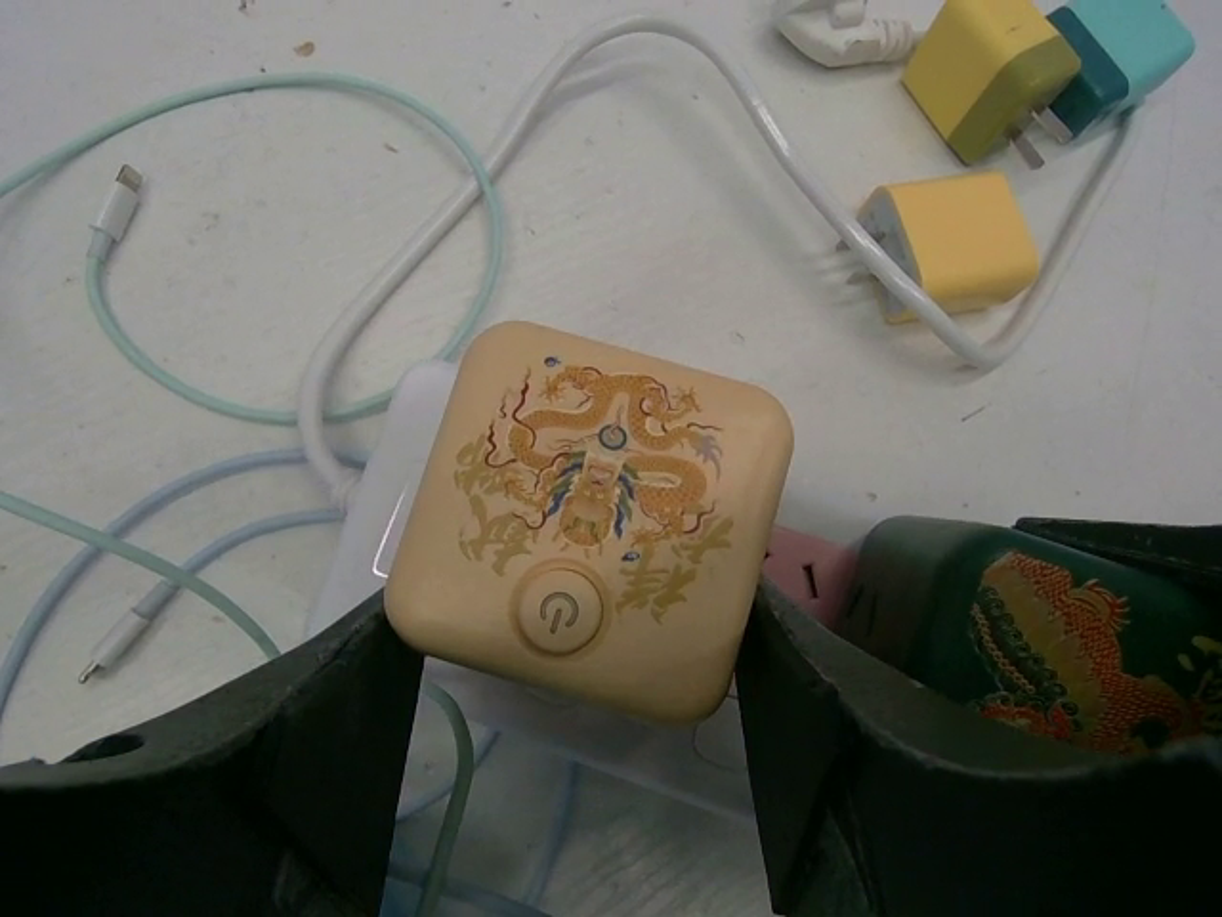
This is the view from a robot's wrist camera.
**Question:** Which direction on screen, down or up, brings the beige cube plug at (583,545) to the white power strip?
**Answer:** Down.

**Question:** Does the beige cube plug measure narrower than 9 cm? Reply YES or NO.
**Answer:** YES.

